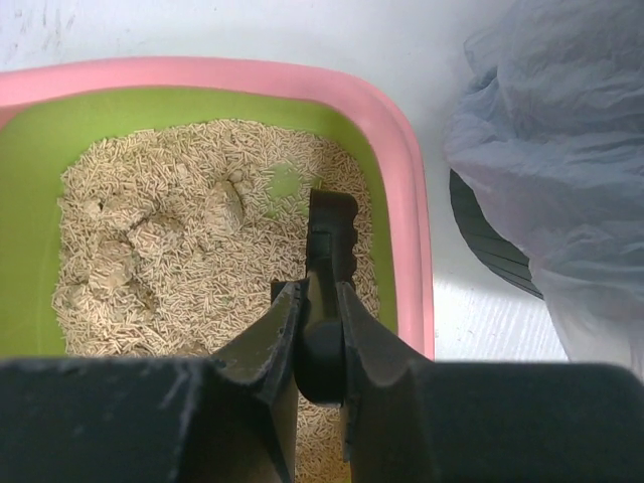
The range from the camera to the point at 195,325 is 29.9 centimeters.
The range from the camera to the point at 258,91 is 17.6 centimeters.
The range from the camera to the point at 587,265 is 12.1 centimeters.
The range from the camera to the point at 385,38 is 31.2 centimeters.
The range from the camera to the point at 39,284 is 28.1 centimeters.
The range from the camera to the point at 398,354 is 8.1 centimeters.
